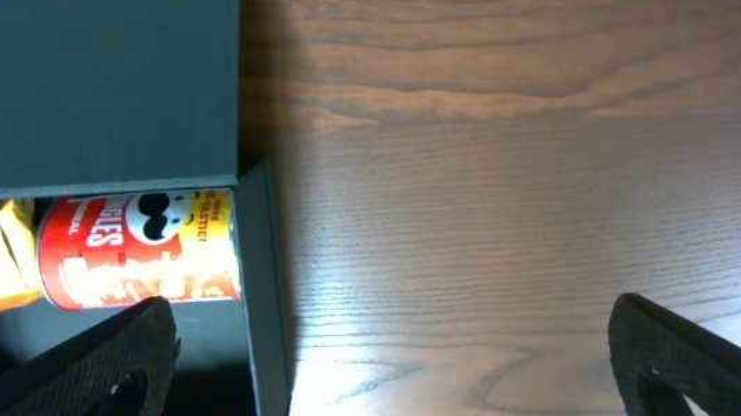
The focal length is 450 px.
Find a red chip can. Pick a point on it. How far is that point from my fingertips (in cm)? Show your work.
Where the fingertips would meet: pixel (384, 330), depth ≈ 9.5 cm
Red chip can: pixel (133, 248), depth ≈ 22.4 cm
Ahead = object depth - fingertip depth = 22.4 - 9.5 = 12.9 cm
Right of the fingertips ≈ -12.6 cm
Down from the fingertips ≈ 0.7 cm
Straight-line distance = √(ahead² + right² + down²) = √(12.9² + (-12.6)² + 0.7²) = 18.0 cm
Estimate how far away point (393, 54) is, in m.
0.285
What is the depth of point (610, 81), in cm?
30.0
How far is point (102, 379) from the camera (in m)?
0.074
